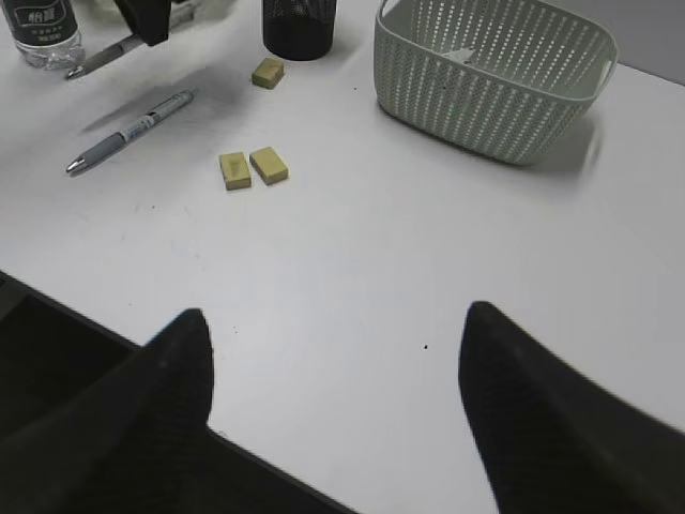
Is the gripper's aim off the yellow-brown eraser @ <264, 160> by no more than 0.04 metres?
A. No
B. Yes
A. No

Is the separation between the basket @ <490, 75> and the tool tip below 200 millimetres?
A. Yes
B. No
B. No

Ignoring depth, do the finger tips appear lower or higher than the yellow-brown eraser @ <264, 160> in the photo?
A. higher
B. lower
B. lower

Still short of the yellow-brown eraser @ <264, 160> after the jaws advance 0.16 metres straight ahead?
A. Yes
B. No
A. Yes

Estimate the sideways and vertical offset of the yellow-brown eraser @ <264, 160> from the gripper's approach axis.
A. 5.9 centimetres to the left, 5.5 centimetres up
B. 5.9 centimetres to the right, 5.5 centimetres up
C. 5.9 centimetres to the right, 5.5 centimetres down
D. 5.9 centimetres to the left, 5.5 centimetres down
D. 5.9 centimetres to the left, 5.5 centimetres down

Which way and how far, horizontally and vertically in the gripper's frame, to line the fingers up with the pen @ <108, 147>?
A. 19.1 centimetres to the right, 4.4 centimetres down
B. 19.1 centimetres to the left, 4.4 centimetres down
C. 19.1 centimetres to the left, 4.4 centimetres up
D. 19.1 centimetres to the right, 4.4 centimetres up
B. 19.1 centimetres to the left, 4.4 centimetres down

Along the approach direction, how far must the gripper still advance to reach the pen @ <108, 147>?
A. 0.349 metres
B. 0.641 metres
A. 0.349 metres

